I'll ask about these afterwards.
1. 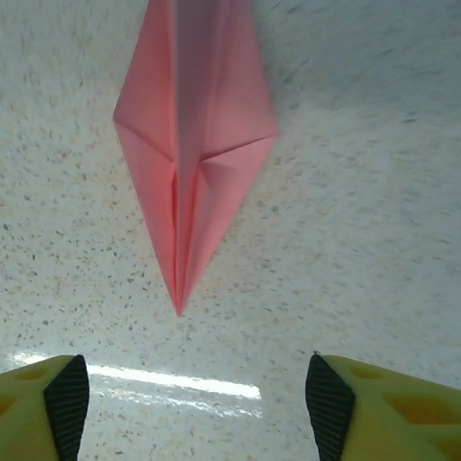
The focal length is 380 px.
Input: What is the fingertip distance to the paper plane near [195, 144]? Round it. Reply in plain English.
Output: Distance from the claw tips to the paper plane near [195, 144] is estimated at 7 inches.
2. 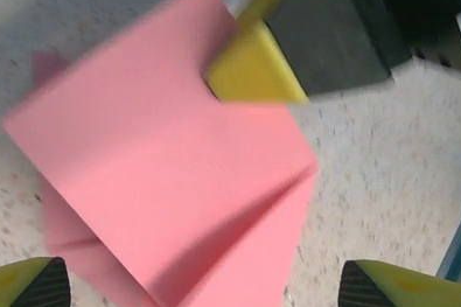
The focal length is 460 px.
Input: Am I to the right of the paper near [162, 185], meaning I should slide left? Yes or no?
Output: Yes
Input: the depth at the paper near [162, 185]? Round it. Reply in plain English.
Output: The paper near [162, 185] is at a depth of 7 inches.
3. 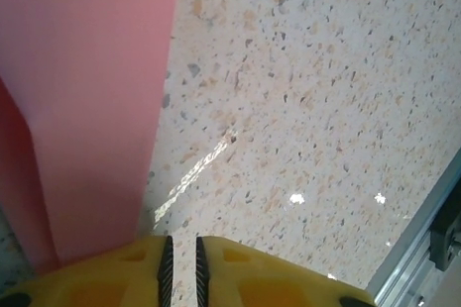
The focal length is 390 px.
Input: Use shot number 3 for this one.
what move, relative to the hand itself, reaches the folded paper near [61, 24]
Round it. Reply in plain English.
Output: The move that takes the tool tip to the folded paper near [61, 24], in its own frame, is 1 inch left, 2 inches up and 0 inches back.
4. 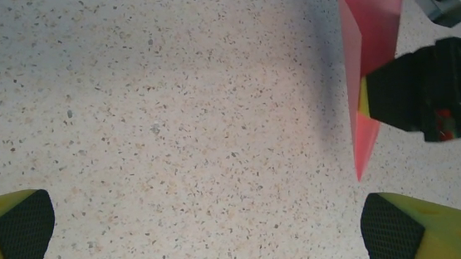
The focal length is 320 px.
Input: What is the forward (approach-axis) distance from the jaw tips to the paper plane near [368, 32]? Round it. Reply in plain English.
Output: Measured along the approach axis, the fingertips are short of the paper plane near [368, 32] by 8 inches.
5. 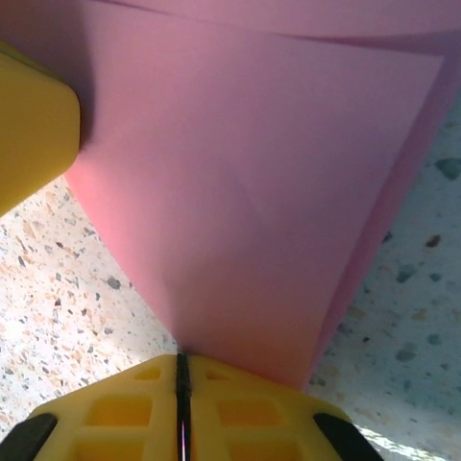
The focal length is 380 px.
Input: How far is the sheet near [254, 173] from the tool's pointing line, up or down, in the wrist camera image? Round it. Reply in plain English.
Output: In the eye-in-hand camera, the up/down gap between the gripper's aim and the sheet near [254, 173] is 2 inches up.
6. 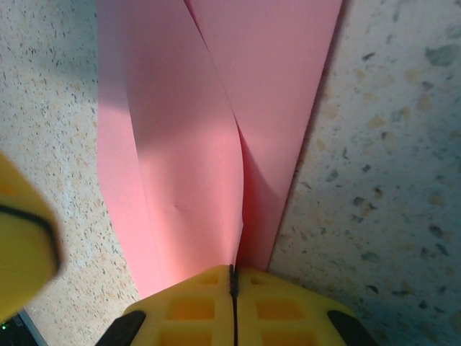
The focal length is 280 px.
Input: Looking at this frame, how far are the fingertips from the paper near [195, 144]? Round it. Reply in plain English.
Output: Measured from the fingertips, the paper near [195, 144] is 2 inches away.
